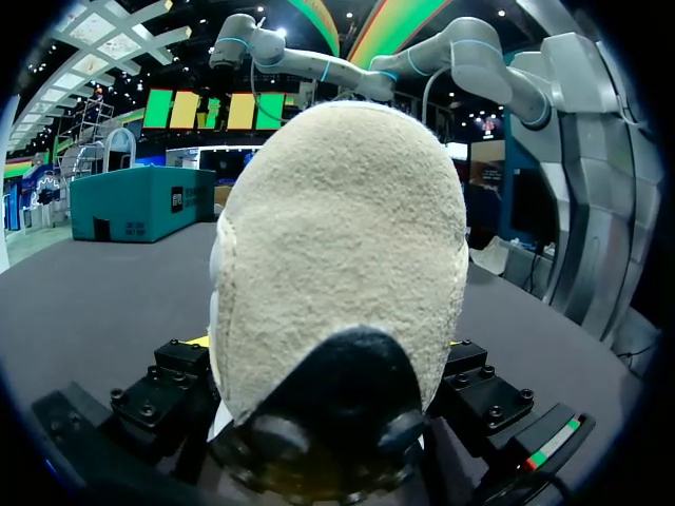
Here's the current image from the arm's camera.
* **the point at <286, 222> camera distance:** 5cm.
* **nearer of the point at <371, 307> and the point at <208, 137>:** The point at <371, 307>.
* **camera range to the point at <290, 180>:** 5cm.
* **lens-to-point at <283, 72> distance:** 54cm.
